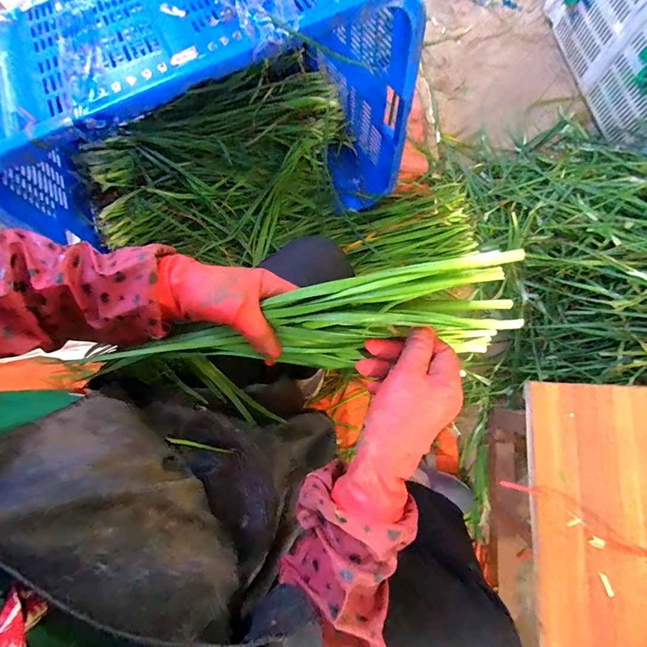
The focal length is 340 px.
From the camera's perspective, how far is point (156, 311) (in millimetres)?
300

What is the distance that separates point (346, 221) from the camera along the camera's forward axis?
2.764 feet

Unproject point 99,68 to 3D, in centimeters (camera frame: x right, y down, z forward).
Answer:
(-31.1, -35.3, 47.4)

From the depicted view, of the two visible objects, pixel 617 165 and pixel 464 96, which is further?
pixel 464 96

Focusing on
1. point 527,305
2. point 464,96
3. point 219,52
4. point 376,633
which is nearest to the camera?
point 376,633

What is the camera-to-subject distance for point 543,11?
97.3 centimetres

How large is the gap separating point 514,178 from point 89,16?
0.896 meters

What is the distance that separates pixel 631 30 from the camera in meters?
0.751

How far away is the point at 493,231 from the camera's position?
84.7 cm

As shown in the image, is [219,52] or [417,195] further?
[417,195]

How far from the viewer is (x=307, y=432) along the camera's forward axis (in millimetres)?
565

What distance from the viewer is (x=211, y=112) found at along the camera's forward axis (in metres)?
0.738

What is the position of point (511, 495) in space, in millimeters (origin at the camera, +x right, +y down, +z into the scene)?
(405, 370, 737)

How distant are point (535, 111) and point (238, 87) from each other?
31.66 inches

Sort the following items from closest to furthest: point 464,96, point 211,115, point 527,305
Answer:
point 211,115 → point 527,305 → point 464,96

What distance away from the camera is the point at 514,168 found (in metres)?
0.846

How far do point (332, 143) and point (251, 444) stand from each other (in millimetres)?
749

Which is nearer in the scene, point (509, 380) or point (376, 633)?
point (376, 633)

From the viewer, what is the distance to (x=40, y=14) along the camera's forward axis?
1.729 ft

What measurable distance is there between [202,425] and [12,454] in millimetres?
196

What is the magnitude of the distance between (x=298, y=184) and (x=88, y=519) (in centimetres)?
74.4

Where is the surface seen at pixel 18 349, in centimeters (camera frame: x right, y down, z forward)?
(-25.9, 2.2, 29.0)

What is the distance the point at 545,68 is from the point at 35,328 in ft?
4.297
